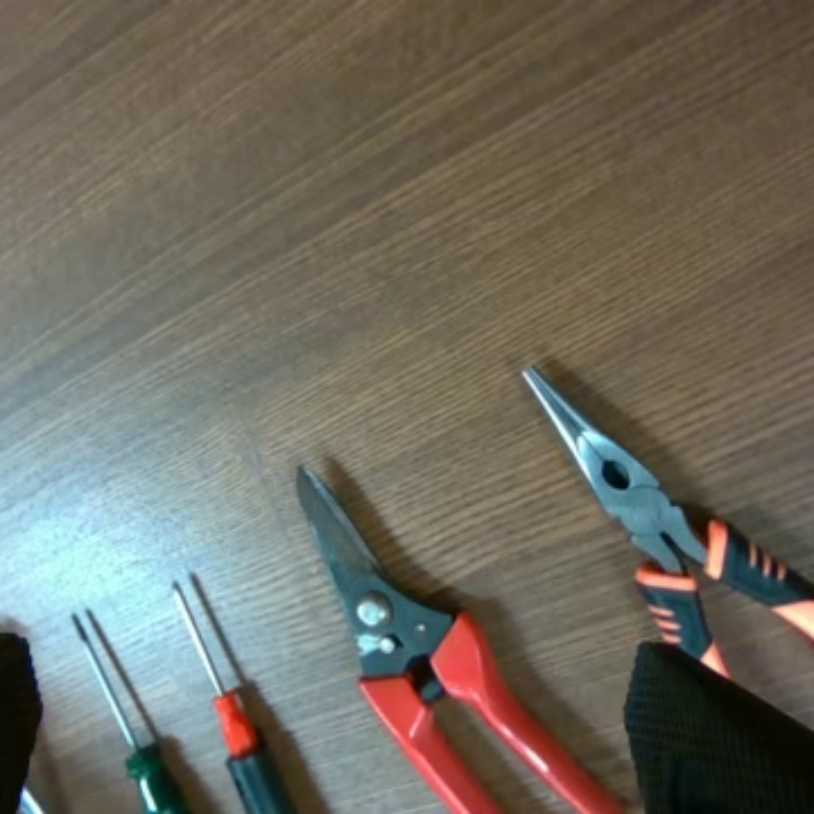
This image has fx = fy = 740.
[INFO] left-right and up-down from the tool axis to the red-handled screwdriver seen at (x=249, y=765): left by 0.032m, down by 0.175m
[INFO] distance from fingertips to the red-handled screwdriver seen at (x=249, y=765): 0.220m
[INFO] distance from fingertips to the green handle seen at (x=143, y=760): 0.255m
